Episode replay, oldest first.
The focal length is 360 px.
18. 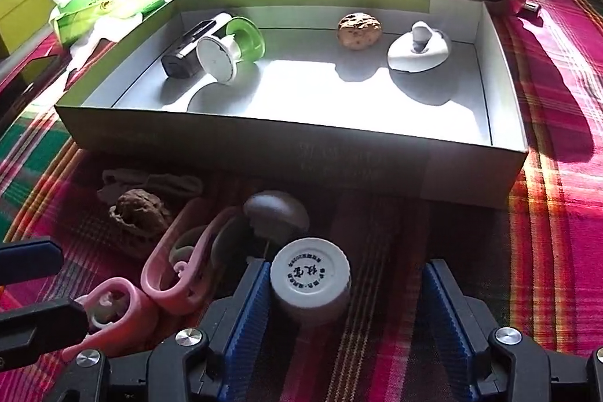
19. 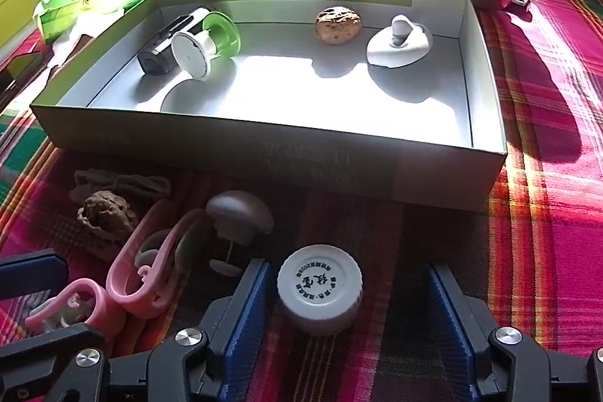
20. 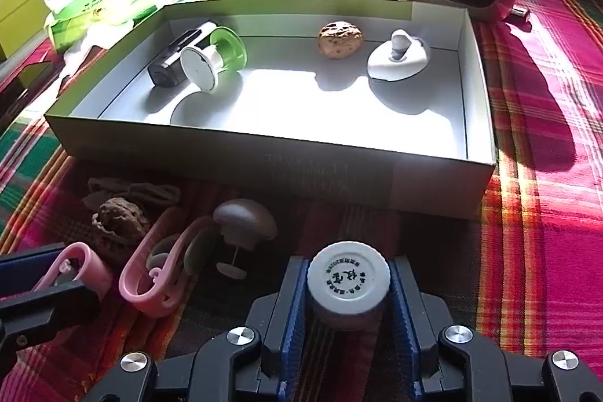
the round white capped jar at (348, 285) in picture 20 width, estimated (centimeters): 2.6
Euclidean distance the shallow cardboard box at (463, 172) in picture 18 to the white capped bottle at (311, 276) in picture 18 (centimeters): 6.8
